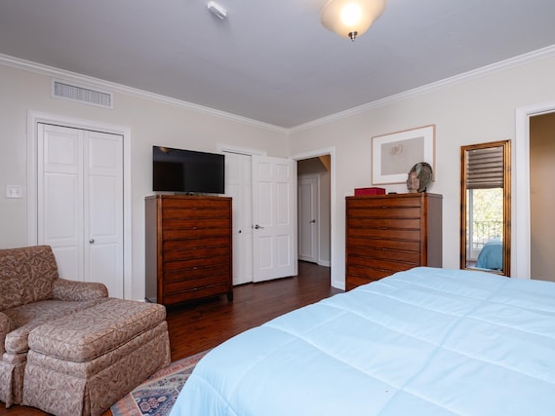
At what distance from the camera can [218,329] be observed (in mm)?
2764

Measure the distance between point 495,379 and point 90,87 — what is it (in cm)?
387

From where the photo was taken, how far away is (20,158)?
266 centimetres

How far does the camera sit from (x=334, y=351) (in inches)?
34.5

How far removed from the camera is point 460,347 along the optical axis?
35.1 inches

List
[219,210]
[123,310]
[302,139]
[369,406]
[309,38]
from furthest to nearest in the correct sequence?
[302,139]
[219,210]
[309,38]
[123,310]
[369,406]

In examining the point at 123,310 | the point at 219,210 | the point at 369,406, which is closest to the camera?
the point at 369,406

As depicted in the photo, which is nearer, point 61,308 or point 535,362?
point 535,362

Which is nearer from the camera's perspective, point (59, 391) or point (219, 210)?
point (59, 391)

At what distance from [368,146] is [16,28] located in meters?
3.73

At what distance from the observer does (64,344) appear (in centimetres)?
156

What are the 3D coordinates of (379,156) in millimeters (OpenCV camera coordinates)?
(1321, -671, 3757)

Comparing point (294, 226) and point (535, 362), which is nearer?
point (535, 362)

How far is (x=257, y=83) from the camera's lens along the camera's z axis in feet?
10.5

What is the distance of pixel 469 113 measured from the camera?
3037 millimetres

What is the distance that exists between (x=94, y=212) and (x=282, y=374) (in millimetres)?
3133

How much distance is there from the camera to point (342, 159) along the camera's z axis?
4.19m

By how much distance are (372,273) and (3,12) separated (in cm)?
391

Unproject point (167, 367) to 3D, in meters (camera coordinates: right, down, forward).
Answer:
(-0.81, 1.18, 2.08)

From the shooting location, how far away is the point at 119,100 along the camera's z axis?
10.7 ft

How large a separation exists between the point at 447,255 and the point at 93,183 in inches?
155

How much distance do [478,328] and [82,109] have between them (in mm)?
3730

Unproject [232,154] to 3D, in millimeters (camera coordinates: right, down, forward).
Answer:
(-685, -815, 4327)
